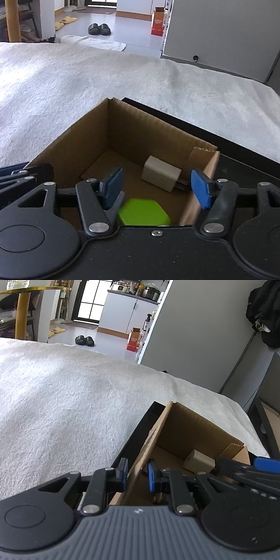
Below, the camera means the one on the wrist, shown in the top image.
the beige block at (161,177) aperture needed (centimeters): 4
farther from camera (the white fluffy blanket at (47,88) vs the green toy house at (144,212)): white fluffy blanket
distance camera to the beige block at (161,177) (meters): 0.23
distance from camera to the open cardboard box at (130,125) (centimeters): 23
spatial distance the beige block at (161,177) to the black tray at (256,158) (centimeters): 18
